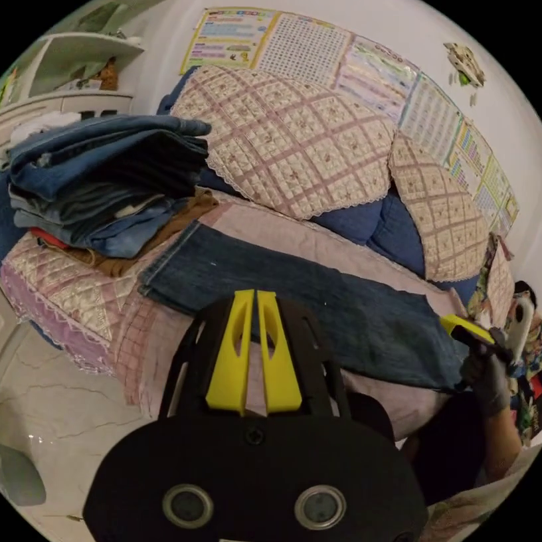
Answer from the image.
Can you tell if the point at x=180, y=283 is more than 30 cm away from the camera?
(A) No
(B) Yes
(B)
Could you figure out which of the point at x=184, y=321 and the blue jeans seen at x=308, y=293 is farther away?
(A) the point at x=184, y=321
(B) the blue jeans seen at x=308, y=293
(B)
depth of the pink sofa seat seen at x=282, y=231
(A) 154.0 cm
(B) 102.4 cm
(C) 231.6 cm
(B)
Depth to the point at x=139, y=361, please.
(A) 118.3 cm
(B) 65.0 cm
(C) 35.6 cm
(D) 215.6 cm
(C)
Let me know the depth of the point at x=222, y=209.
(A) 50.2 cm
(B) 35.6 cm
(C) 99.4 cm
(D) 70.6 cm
(C)
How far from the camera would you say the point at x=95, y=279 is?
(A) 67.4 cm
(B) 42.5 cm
(B)
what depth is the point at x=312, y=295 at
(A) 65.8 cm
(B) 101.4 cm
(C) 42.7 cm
(A)
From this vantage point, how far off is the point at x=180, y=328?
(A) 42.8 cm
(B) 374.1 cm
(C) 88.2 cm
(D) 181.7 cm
(A)
